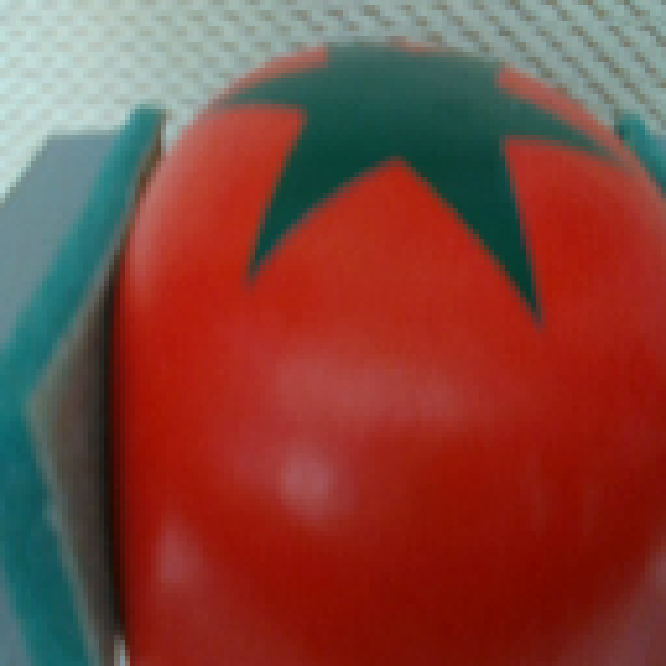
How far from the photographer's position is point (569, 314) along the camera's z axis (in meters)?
0.054

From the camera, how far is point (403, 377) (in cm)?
5.1

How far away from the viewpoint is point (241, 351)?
5.3cm

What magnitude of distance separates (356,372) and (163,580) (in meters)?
0.024

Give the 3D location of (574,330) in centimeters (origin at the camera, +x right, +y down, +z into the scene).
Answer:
(2.0, -0.1, 5.4)

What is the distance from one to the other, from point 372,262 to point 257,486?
1.7cm

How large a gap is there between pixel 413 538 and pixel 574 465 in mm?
14

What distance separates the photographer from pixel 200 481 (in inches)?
2.12

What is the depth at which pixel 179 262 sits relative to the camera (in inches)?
2.30

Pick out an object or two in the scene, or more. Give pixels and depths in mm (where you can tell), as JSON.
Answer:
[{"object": "light blue carton-shaped block", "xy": [65, 366]}, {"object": "red tomato-like ball", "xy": [366, 392], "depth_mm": 51}]

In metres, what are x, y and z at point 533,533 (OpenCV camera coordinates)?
(0.016, 0.012, 0.051)

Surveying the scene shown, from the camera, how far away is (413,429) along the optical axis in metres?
0.050

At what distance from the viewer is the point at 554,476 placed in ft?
0.168

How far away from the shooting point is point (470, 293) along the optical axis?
53 millimetres
